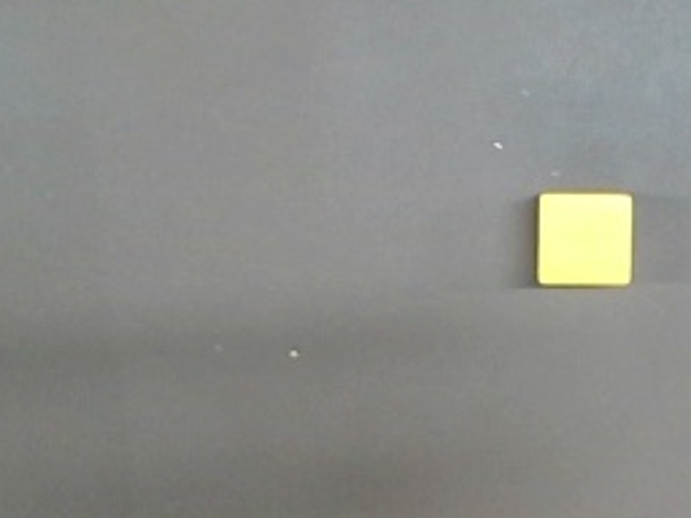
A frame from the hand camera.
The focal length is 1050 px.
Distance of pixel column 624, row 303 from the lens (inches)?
The camera is 23.5 in from pixel column 624, row 303.
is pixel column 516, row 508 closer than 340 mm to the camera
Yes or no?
No.
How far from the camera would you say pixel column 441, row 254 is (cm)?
61.4 cm.
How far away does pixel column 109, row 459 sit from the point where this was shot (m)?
The camera is 0.661 m from pixel column 109, row 459.
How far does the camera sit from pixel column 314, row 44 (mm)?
Close to 616 mm.
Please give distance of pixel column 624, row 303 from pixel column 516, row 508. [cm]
The distance is about 14.1 cm.
